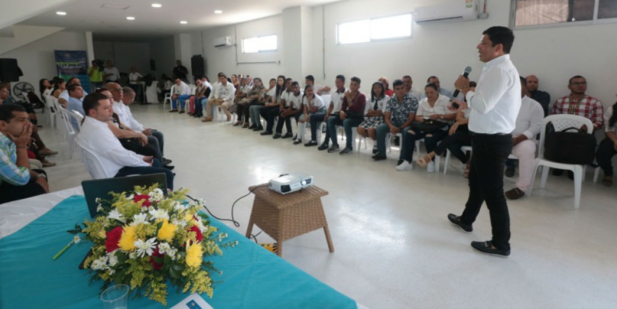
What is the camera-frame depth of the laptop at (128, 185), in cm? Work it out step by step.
Edge pixels: (85, 200), (165, 176)
Physical size across the view: about 37.3 cm
Size in pixels = sqrt((165 - 85)^2 + (200 - 176)^2) = 84 px
Focal length: about 350 px
Depth = focal length * physical size / size in pixels = 350 * 37.3 / 84 = 155.4 cm
